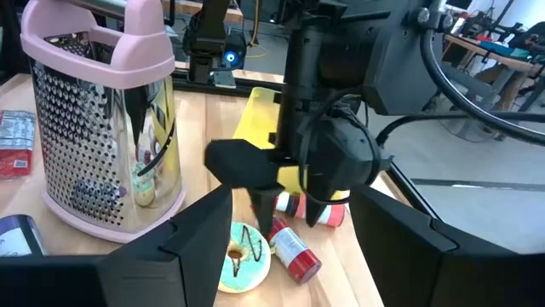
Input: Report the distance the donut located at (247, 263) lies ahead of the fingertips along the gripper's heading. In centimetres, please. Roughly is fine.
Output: The donut located at (247, 263): 14 cm.
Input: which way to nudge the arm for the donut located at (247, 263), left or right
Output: I'd say left.
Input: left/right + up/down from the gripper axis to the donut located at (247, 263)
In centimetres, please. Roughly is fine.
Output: It's 4 cm to the left and 16 cm down in the gripper's frame.
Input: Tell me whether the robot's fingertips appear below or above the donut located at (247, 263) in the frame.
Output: In the frame, the robot's fingertips are above the donut located at (247, 263).
